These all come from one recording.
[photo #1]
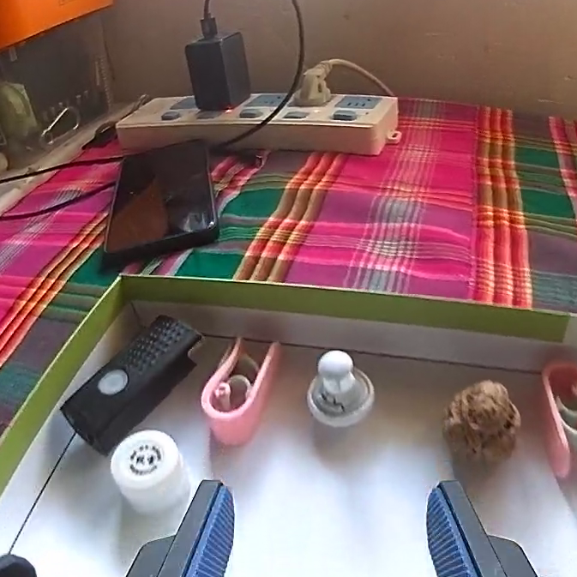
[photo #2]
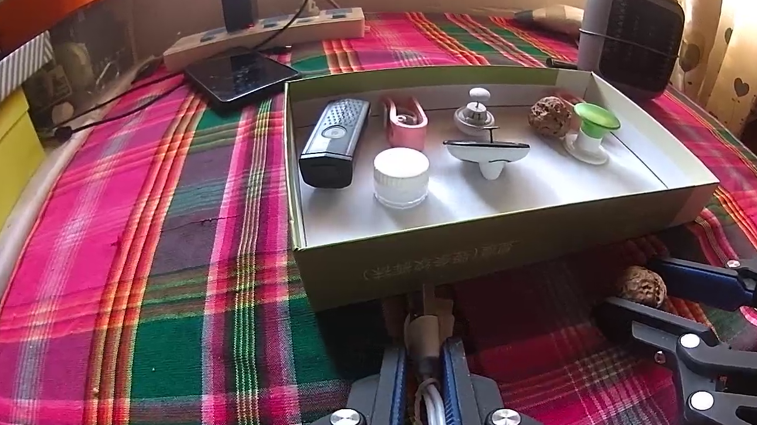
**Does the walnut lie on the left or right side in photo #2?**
Right.

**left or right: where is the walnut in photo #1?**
Right.

